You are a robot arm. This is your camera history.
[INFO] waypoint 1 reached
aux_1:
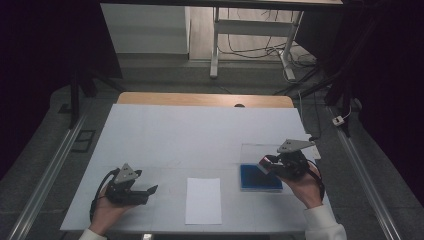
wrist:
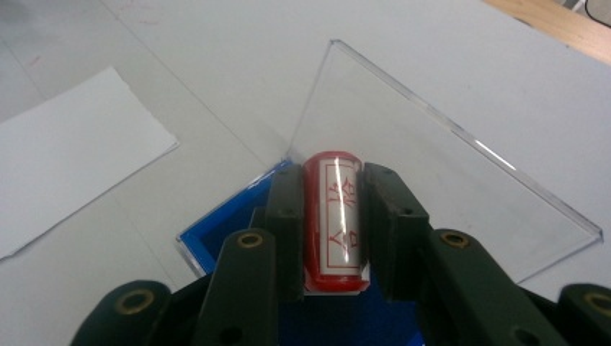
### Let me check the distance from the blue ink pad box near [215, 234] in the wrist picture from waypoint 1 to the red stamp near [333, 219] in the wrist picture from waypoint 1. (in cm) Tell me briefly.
roughly 11.2 cm

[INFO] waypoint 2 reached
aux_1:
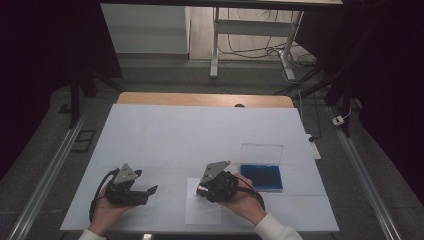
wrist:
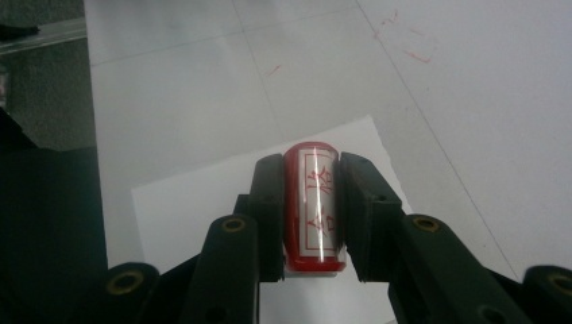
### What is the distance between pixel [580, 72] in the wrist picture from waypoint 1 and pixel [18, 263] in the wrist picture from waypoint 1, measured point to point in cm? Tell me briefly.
Estimated: 45.4 cm.

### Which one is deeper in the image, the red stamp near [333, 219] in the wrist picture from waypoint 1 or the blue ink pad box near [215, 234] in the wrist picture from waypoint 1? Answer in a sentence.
It would be the blue ink pad box.

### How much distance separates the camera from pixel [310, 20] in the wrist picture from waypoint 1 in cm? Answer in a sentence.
It's about 30.7 cm away.

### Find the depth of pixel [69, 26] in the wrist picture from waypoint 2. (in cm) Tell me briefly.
Approximately 100.5 cm.

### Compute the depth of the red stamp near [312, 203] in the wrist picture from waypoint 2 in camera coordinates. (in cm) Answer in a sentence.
The camera is 9.0 cm from the red stamp near [312, 203] in the wrist picture from waypoint 2.

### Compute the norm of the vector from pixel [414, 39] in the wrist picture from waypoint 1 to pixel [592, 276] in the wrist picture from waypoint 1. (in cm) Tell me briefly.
Straight line: 22.9 cm.

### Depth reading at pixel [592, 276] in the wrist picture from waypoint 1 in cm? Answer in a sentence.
That's 19.3 cm.

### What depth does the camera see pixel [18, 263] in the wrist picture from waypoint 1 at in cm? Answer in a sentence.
It's 18.6 cm away.

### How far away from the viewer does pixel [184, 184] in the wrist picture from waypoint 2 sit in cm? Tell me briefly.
Approximately 16.5 cm.

